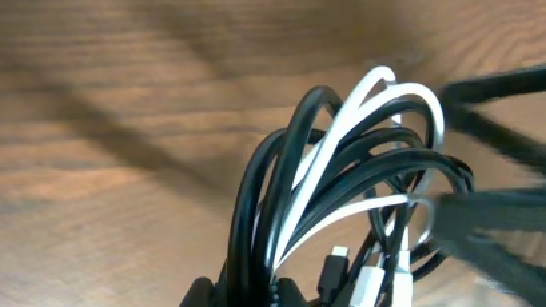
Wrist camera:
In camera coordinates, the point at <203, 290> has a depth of 8.6 cm.
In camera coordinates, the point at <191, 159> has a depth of 27.6 cm.
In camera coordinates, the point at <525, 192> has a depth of 12.3 cm.
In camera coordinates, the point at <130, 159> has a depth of 25.3 cm.
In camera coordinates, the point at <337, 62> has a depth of 36.5 cm.
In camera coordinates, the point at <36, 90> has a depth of 22.9 cm.
